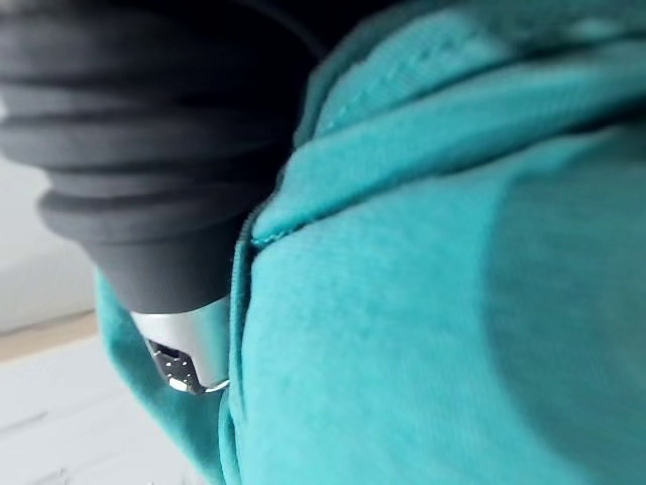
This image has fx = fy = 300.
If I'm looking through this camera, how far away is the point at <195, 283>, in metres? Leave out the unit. 0.068
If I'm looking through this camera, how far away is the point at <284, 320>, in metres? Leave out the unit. 0.056
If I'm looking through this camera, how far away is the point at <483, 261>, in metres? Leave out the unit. 0.041
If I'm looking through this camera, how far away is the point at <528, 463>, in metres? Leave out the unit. 0.037
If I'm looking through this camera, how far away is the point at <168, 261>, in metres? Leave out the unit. 0.064
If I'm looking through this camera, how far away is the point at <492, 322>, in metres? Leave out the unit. 0.040
